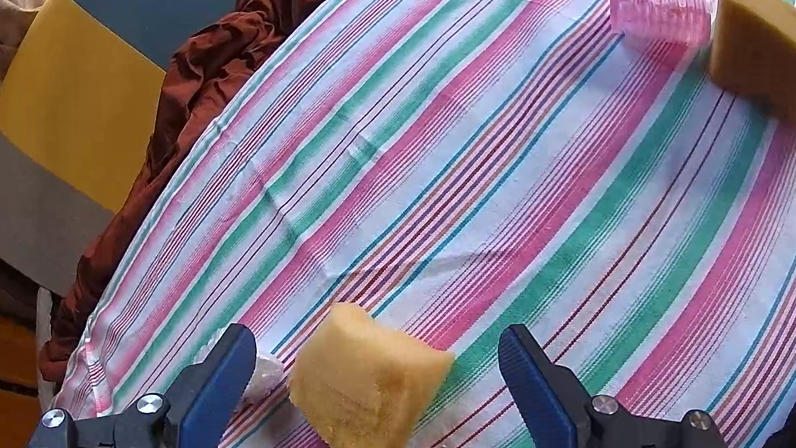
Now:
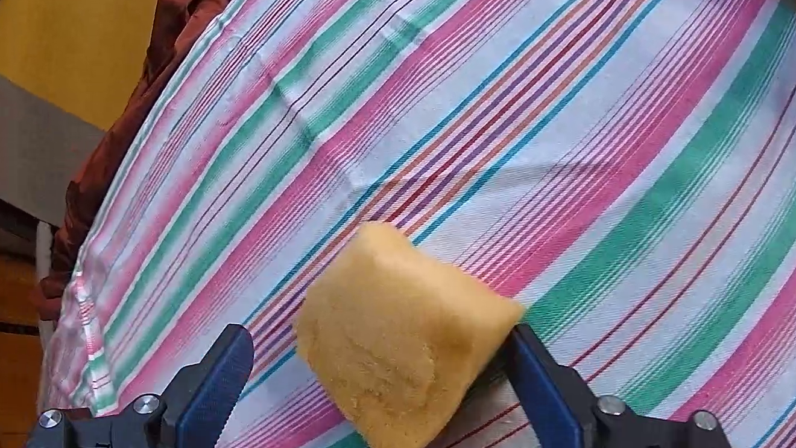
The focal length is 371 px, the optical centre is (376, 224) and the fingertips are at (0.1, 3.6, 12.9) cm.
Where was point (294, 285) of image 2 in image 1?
[284, 351]
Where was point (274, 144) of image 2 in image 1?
[266, 240]
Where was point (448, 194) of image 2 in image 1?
[395, 280]
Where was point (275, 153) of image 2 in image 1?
[268, 247]
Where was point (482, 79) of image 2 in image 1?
[421, 189]
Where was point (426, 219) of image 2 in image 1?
[379, 299]
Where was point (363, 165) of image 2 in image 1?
[334, 260]
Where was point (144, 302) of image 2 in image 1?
[154, 367]
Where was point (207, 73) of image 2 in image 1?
[209, 173]
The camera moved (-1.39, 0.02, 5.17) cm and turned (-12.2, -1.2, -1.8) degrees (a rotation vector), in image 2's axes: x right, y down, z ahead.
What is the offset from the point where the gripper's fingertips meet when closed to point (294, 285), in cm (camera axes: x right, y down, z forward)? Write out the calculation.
Match in image 1: (284, 351)
Lens distortion: too large to triangulate
Depth by eye ≈ 17.0 cm
Right of the camera = (x − centre x) × depth ÷ focal length = (294 − 376) × 17.0 ÷ 371 = -3.8 cm
Down from the camera = (y − centre y) × depth ÷ focal length = (285 − 224) × 17.0 ÷ 371 = 2.8 cm
Offset = (right, down, depth) − fingertips = (-3.8, 2.8, 17.0) − (0.1, 3.6, 12.9) = (-3.9, -0.8, 4.1) cm
Between the fingers? no
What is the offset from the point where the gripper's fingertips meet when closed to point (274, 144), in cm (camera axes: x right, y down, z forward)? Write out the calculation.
Match in image 1: (266, 240)
Lens distortion: too large to triangulate
Depth by eye ≈ 19.7 cm
Right of the camera ≈ -5.7 cm
Down from the camera ≈ -4.4 cm
Offset = (right, down, depth) − fingertips = (-5.7, -4.4, 19.7) − (0.1, 3.6, 12.9) = (-5.8, -8.0, 6.8) cm
Between the fingers? no
